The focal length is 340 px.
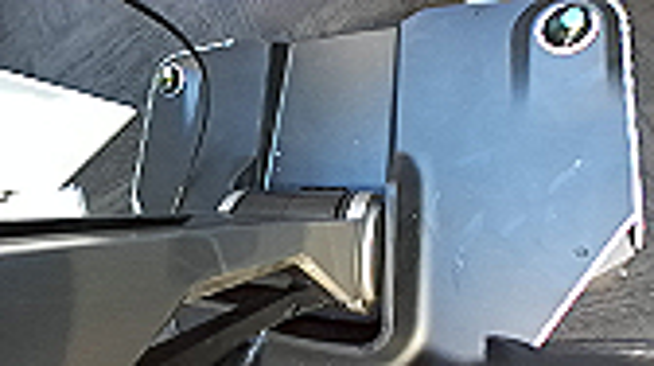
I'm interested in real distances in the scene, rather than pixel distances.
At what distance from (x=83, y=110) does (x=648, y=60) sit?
1084 millimetres

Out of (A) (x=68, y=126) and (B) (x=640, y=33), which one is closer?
(B) (x=640, y=33)

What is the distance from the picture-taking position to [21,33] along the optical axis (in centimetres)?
110.3

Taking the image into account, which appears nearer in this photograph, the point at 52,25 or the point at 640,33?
the point at 640,33

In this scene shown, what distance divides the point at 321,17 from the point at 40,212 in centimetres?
90.7

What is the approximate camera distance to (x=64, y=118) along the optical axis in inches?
30.02

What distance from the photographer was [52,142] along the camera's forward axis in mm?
805

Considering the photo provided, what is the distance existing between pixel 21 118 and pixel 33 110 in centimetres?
3.0

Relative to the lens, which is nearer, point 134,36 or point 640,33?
point 640,33

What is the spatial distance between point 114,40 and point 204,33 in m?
0.296

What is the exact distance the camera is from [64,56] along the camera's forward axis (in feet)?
3.329

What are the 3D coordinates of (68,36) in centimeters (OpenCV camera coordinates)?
(-75.2, -45.0, 101.6)

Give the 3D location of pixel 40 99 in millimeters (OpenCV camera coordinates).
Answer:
(-565, -177, 689)

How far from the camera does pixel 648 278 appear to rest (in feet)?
1.692

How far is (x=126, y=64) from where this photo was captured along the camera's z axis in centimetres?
92.2

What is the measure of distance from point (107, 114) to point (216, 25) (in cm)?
34.5

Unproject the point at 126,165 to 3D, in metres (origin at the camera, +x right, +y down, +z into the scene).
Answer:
(-0.502, -0.054, 0.889)

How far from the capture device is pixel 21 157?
79.7 centimetres

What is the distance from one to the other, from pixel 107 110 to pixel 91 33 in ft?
1.156

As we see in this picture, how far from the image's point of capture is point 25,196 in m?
0.923

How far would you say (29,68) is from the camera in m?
1.073
